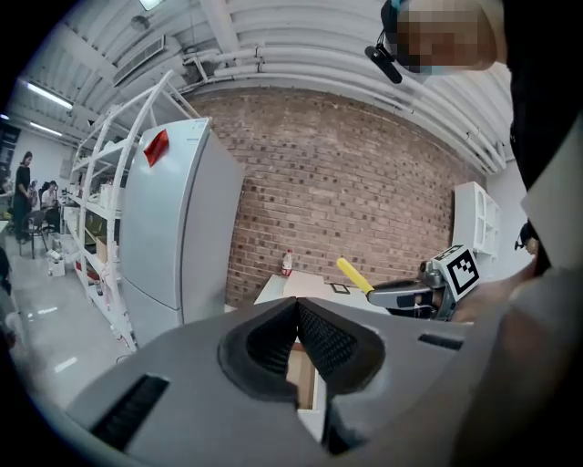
**Question:** Say the depth of the surface at (x=262, y=127). Use inches. Leave out the unit.
**Answer:** 40.6

**Question:** what is distance of the surface at (x=287, y=179) to the camera
Use inches. Leave out the unit.
**Answer:** 40.9

**Question:** Which is nearer to us in this shot, the surface at (x=234, y=271) or the surface at (x=220, y=260)?
**Answer:** surface at (x=220, y=260)

**Question:** In this image, is the surface at (x=204, y=216) over 50 inches away from the camera?
**Answer:** Nope

**Question:** I'd like the distance from the camera to the surface at (x=262, y=267). Use inches. Leave out the unit.
**Answer:** 41.6

**Question:** Estimate how far the surface at (x=204, y=216) lies from the surface at (x=220, y=260) in the physical scene. Use inches. Leave out the unit.
**Answer:** 14.5

